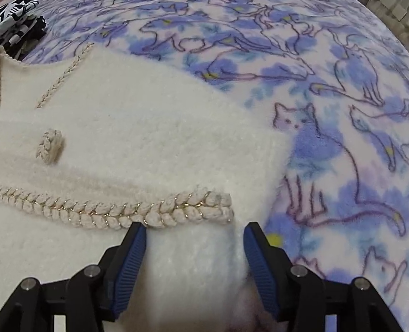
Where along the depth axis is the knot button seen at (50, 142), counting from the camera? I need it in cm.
~15.6 cm.
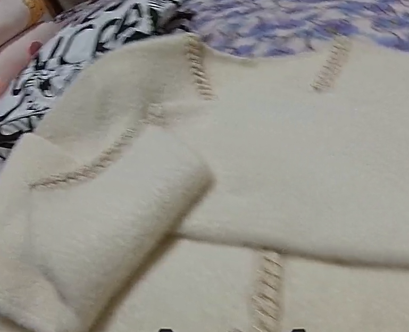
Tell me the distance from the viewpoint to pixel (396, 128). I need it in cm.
~23.5 cm.
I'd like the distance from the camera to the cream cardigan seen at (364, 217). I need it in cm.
~19.4 cm.
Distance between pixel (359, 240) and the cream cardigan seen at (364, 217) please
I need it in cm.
~1.8 cm.
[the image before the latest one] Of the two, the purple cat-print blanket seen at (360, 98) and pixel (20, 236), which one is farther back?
The purple cat-print blanket seen at (360, 98).
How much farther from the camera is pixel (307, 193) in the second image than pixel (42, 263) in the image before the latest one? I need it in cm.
10.9 cm.
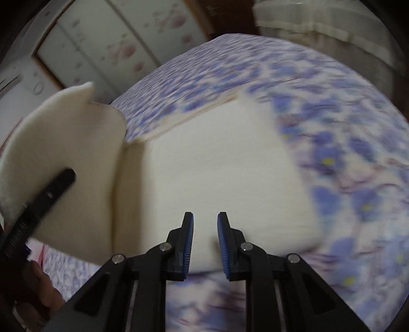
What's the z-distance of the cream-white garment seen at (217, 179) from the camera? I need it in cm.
~21.3 cm.
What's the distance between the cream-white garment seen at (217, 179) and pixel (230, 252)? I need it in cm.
~14.2 cm.
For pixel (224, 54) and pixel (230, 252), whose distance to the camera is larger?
Pixel (224, 54).
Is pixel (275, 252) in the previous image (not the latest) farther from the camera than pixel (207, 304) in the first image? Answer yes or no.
Yes.
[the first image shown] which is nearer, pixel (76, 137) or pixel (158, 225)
Pixel (158, 225).
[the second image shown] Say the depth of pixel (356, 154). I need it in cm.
~23.1 cm.
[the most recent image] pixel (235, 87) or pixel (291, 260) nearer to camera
Pixel (291, 260).
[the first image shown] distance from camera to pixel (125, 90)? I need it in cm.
~18.9 cm.
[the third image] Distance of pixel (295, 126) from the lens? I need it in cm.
~20.3 cm.
